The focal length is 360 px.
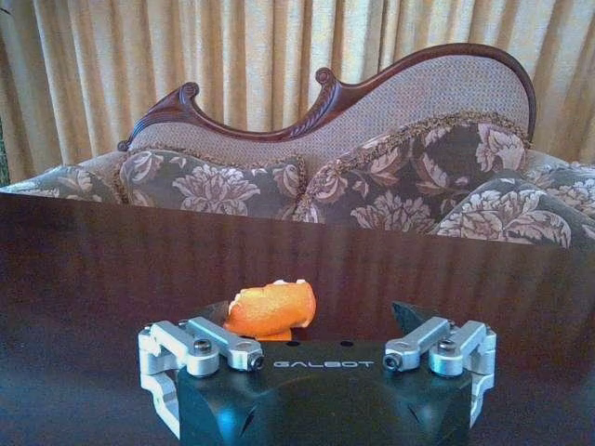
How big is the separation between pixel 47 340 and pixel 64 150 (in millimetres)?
2424

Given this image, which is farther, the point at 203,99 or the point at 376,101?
the point at 203,99

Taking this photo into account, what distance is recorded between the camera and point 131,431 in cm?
15.7

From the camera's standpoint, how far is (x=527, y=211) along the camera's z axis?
810mm

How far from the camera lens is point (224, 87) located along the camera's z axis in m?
1.983

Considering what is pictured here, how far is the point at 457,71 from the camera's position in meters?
1.315

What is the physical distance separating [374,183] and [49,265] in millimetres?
1071

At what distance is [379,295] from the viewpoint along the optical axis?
26.1 centimetres

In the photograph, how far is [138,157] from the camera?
1.353 m

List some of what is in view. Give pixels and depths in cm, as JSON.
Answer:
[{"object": "lumpy orange scrap", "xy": [271, 309], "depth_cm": 20.3}]

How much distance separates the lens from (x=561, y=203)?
2.590 feet

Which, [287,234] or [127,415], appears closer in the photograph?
[127,415]

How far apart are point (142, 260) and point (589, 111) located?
7.426 ft

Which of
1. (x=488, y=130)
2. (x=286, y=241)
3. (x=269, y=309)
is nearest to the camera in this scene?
(x=269, y=309)

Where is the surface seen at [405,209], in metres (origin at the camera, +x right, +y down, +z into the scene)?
(0.376, -0.053, 1.214)

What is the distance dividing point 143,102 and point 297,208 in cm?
134.5

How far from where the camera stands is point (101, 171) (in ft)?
4.555

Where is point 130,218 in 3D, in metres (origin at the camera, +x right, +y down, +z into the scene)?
(-0.166, -0.007, 0.370)
